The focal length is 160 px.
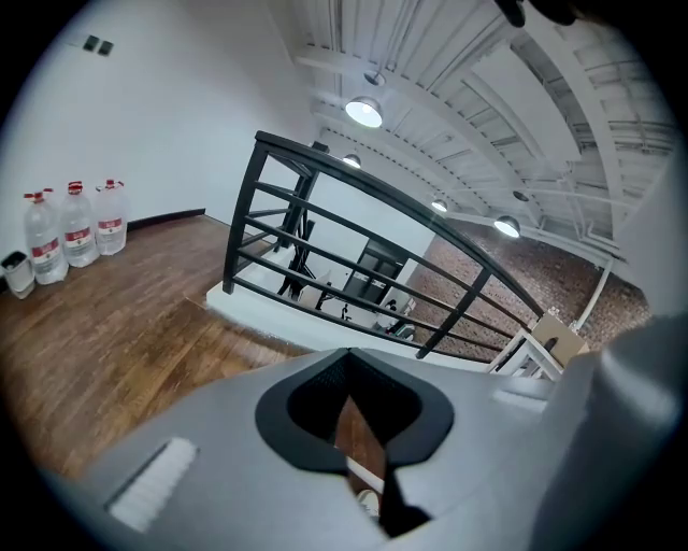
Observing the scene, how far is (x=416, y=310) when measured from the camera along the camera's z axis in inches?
225.44

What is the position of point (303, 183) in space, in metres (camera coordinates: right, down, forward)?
(-0.417, -0.875, 1.462)

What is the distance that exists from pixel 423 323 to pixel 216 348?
119.5 centimetres

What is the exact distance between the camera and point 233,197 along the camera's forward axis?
2.385 meters

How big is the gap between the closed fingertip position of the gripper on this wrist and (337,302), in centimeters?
568.5

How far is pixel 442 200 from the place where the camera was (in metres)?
4.486

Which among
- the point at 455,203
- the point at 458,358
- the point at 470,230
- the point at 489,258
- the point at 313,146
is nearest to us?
the point at 489,258

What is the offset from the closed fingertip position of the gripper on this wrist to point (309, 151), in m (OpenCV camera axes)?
(-0.162, -0.559, 0.469)

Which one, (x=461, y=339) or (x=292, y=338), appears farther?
(x=461, y=339)

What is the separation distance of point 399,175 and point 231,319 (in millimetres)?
6341

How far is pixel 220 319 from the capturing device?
785 millimetres

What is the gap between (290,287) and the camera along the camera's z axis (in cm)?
389.7

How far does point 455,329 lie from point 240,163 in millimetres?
6008

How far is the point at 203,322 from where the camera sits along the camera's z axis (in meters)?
0.702

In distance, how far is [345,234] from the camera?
18.882 ft

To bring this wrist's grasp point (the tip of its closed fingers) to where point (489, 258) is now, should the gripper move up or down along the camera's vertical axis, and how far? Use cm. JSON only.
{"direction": "up", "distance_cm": 13.3}

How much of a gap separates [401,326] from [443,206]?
411.0cm

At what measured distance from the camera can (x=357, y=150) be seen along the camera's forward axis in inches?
192.38

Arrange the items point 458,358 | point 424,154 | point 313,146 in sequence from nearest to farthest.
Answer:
point 458,358
point 313,146
point 424,154

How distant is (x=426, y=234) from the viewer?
5731mm

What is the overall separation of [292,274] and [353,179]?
1.778ft

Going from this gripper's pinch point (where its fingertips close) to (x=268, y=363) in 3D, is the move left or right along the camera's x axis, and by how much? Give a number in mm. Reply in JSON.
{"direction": "left", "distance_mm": 405}

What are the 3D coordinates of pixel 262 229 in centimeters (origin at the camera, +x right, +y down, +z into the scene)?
(-40.3, -20.6, 72.6)

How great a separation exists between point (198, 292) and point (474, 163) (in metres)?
4.878

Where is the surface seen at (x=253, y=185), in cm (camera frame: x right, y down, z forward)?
(-43.1, -40.2, 64.3)

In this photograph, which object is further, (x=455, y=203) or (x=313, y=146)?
(x=455, y=203)

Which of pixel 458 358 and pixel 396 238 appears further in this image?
pixel 396 238
